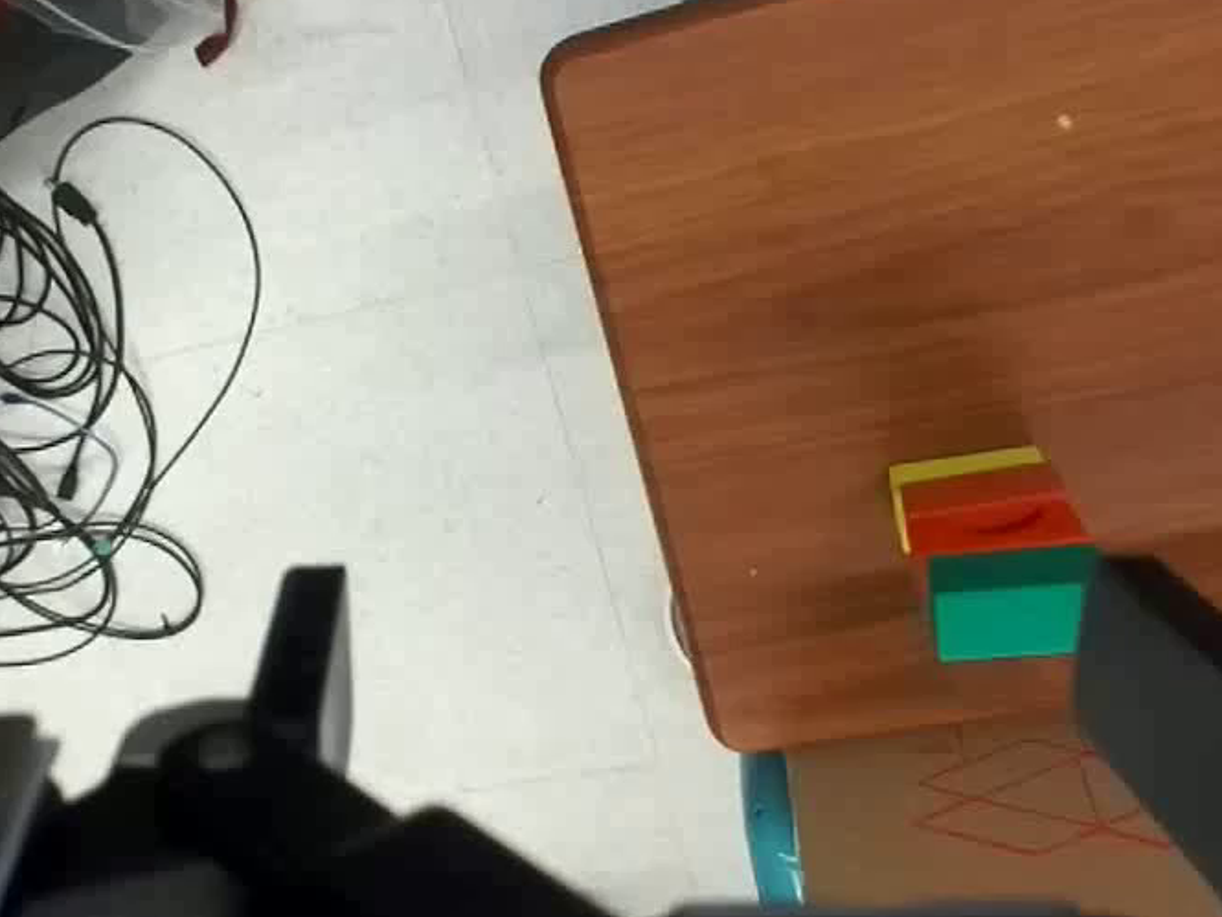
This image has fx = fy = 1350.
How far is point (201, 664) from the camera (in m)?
1.720
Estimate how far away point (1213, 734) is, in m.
0.132
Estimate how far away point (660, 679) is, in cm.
162.5
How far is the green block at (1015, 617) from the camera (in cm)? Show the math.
True size ≈ 3.9 cm
Edge pixels: (1011, 552), (1018, 656)
Apparent size = √((1018 − 1011)² + (656 − 552)²) = 104 px
Depth = focal length × true size / apparent size = 1350 × 3.9 / 104 = 50.6 cm
